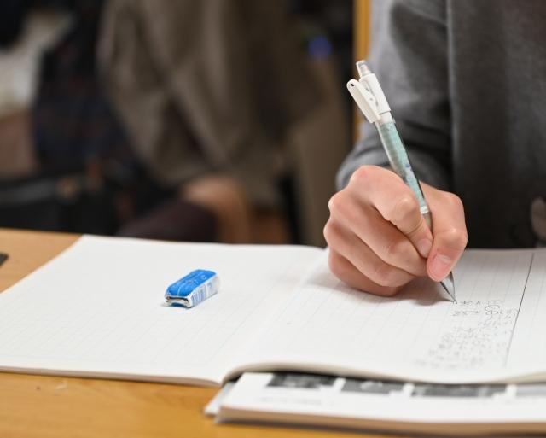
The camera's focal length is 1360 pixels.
range to the blue eraser at x=193, y=289: 0.766 m
the spot at x=405, y=79 depth estimate: 0.959 m
distance between the blue eraser at x=193, y=289 and the spot at x=361, y=325: 0.107 m
depth at the spot at x=346, y=354: 0.675 m
estimated 3D distance, the spot at x=405, y=79 to the spot at x=231, y=334: 0.305 m
